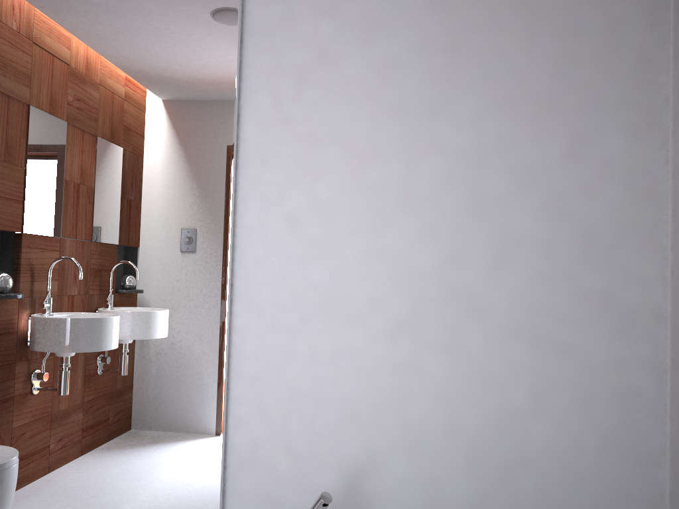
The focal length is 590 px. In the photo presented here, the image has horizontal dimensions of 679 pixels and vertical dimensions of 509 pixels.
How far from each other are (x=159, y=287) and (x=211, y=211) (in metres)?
0.23

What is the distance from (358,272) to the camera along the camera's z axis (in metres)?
1.46

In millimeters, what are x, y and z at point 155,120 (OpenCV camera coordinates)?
(-475, -345, 1517)

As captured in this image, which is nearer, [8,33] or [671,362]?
[671,362]

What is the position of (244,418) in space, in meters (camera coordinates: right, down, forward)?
(-0.24, 0.41, 1.48)

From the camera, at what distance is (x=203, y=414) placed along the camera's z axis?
1.47 metres

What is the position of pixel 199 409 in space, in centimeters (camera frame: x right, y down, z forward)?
(-35, 39, 147)

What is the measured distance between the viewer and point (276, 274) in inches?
58.4

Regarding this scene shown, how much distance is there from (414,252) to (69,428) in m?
0.99

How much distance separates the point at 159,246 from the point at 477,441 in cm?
92

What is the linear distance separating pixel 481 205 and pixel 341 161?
0.36 metres

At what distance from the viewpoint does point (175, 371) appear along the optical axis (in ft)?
4.85

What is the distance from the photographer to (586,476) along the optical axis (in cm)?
137

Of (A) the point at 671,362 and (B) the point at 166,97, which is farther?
(B) the point at 166,97

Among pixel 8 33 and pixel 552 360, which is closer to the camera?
pixel 552 360

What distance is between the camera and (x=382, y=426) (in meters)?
1.43

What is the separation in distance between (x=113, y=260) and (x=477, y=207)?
93 centimetres

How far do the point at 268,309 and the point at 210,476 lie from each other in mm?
437

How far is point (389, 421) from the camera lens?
1433 mm

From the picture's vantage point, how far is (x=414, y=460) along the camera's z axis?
4.66 ft

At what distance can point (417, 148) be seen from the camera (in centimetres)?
145
